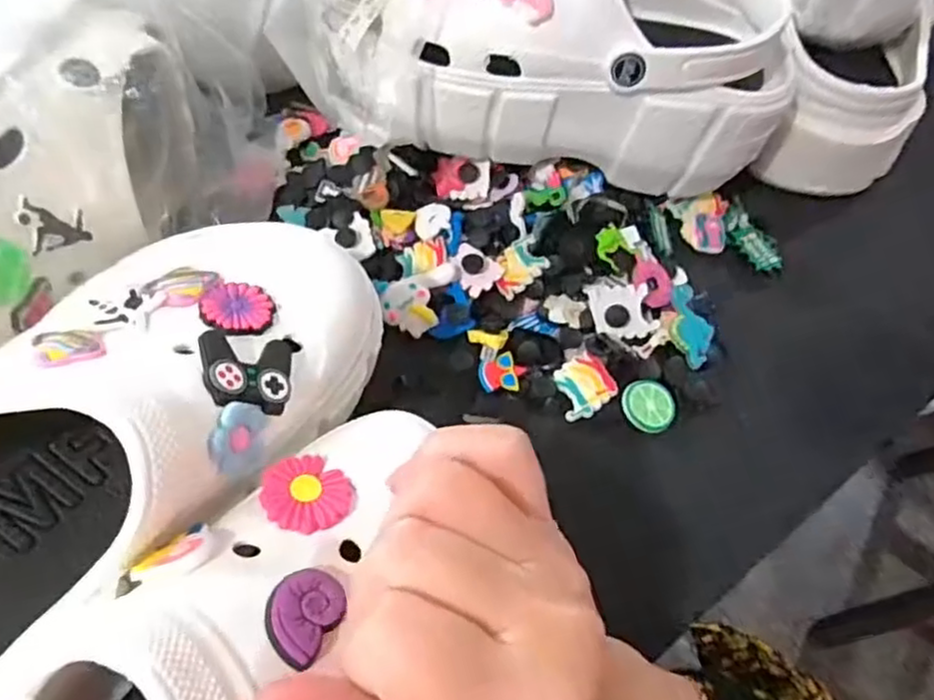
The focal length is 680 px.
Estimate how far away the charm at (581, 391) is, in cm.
33.3
